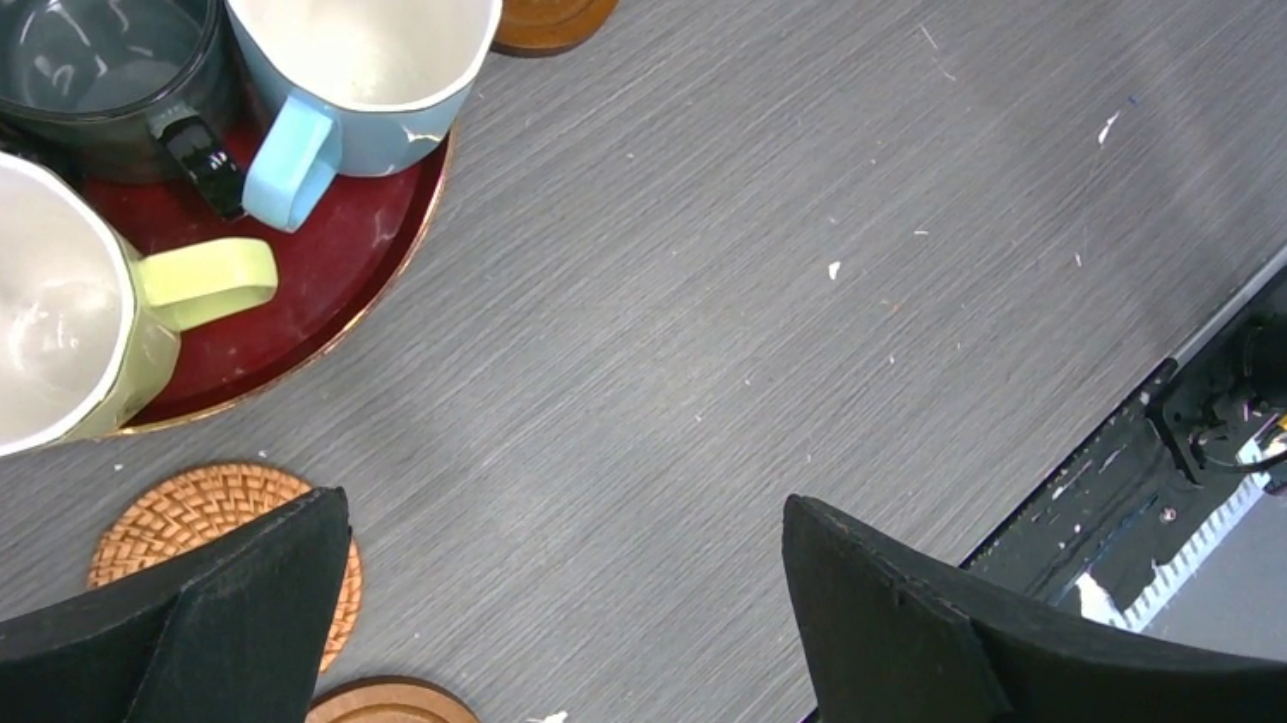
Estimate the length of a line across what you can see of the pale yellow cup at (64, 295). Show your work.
Real span ≈ 7.0 cm
Opposite edges: (64, 182), (64, 441)
Span in pixels = 441 − 182 = 259 px
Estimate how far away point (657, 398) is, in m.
0.379
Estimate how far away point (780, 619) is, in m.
0.404
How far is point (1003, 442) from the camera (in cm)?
45.0
